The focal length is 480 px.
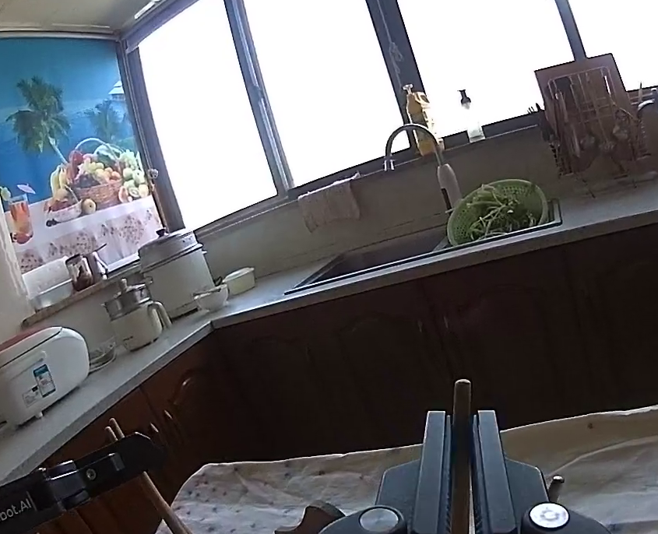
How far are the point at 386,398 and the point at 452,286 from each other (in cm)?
39.5

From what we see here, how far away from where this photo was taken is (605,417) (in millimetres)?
367

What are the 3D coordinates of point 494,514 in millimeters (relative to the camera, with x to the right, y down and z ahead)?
(27, 44, 73)

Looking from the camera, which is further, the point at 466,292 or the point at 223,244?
the point at 223,244

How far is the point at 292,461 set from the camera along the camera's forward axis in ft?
1.790

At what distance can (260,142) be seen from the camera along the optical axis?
2134 mm

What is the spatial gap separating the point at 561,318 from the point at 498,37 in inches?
45.10

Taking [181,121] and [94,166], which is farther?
[181,121]

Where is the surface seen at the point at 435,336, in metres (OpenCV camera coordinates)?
(0.273, 0.180, 1.205)

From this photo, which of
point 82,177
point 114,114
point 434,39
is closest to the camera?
point 434,39

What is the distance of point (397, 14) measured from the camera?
172.9 cm

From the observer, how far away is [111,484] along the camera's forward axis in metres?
0.195

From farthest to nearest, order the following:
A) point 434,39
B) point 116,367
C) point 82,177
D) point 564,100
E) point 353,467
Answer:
point 82,177
point 434,39
point 116,367
point 564,100
point 353,467

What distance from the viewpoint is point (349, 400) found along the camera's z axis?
1.375 meters

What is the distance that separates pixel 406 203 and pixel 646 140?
2.814ft

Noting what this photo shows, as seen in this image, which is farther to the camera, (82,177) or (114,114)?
(114,114)

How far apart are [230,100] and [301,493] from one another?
1.995 m

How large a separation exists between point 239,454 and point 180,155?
1.533 m

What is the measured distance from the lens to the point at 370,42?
1822 millimetres

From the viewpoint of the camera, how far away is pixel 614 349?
101.3 centimetres

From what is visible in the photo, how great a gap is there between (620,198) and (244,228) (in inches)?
58.68

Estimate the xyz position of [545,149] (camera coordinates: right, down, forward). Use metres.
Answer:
(0.700, -0.406, 1.446)

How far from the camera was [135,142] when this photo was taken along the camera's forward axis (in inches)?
90.25
